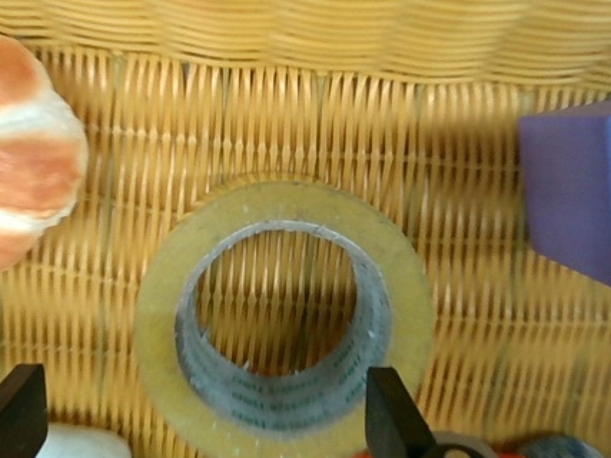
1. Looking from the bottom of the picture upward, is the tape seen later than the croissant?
No
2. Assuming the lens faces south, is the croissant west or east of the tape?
East
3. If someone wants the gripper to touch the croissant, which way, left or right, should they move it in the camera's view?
Left
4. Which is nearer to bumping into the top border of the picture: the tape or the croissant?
The croissant
